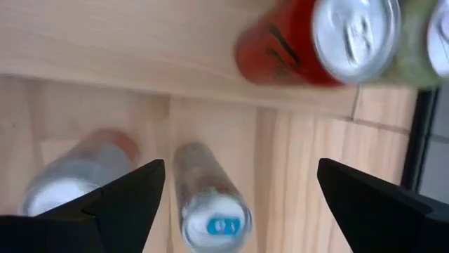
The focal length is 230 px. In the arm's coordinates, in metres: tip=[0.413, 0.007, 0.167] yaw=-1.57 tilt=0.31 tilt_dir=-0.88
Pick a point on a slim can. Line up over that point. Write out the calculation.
Slim can: at (212, 206)
Where the gripper would land: (197, 120)
Gap right in the picture ≈ -0.008 m (measured parallel to the ground, though from here the point appears right of the landing spot)
Gap up in the picture ≈ -0.043 m
Picture right, in the arm's axes = (cos(yaw), sin(yaw)) = (cos(-1.57), sin(-1.57)) = (0.001, -1.000)
Picture up, in the arm's axes = (-sin(yaw), cos(yaw)) = (1.000, 0.001)
Move = gap right × picture right + gap up × picture up = -0.008 × (0.001, -1.000) + (-0.043) × (1.000, 0.001) = (-0.043, 0.008) m
New position = tip + move = (0.413, 0.007) + (-0.043, 0.008) = (0.370, 0.015) m
Distance to move = √((-0.043)² + 0.008²) = 0.044 m
Lined up before moving (within 0.02 m)? 0.044 ≥ 0.02, so no
